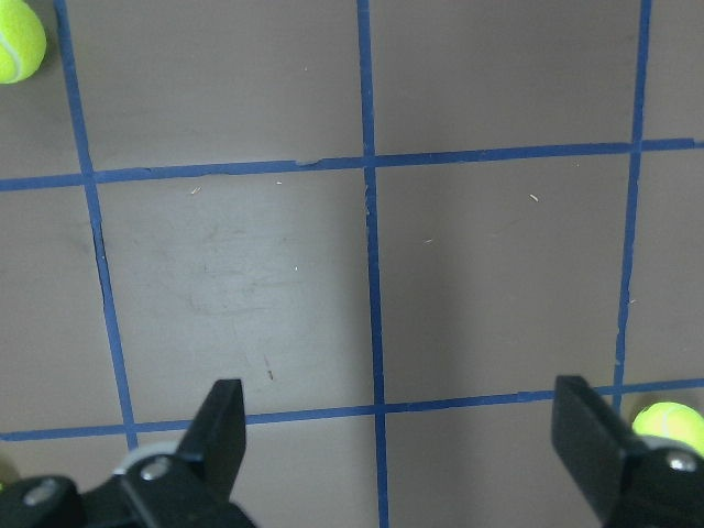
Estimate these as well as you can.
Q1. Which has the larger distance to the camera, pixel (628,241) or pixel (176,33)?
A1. Pixel (628,241) is further away.

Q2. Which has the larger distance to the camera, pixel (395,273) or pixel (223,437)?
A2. Pixel (395,273) is further away.

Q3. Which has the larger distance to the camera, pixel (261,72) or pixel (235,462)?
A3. Pixel (261,72) is further away.

